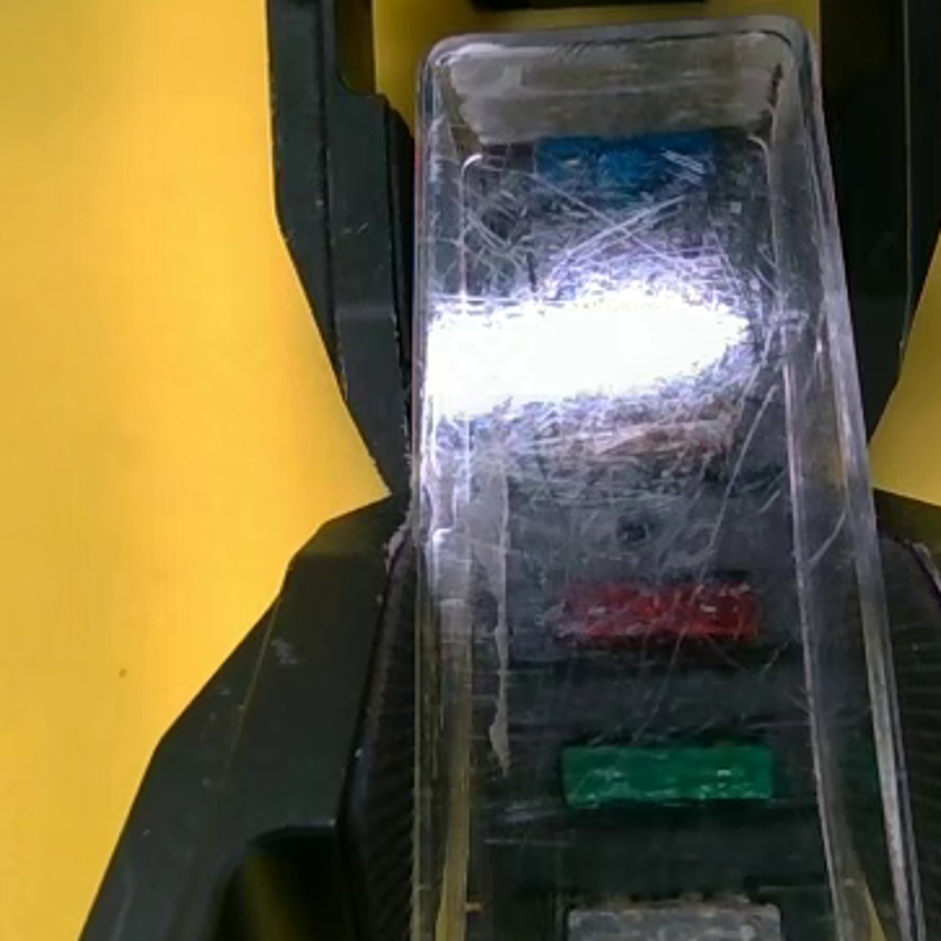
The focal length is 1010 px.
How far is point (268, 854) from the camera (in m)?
0.058
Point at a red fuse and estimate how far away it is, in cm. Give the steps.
Pixel: (605, 610)
Edges: (561, 611), (758, 611)
Apparent span = 758 - 561 = 197 px
Physical span: about 1.7 cm
Distance from the camera = focal length * physical span / apparent span = 1010 * 1.7 / 197 = 8.7 cm
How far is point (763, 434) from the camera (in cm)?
9.3
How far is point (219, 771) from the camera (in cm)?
6.2
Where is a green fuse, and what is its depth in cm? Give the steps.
Pixel: (727, 771)
Edges: (563, 778), (770, 774)
Apparent span = sqrt((770 - 563)^2 + (778 - 774)^2) = 207 px
Physical span: about 1.8 cm
Distance from the camera = focal length * physical span / apparent span = 1010 * 1.8 / 207 = 8.8 cm
